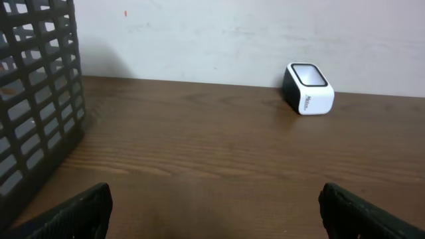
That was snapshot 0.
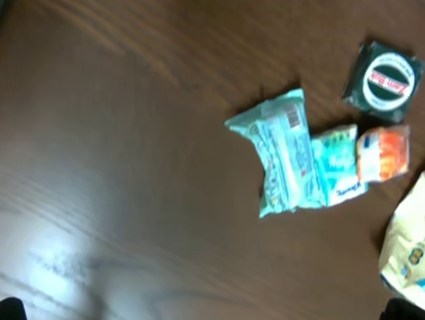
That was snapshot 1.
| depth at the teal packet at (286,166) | 14.1 inches |
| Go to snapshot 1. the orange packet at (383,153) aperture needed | 2.1 inches |
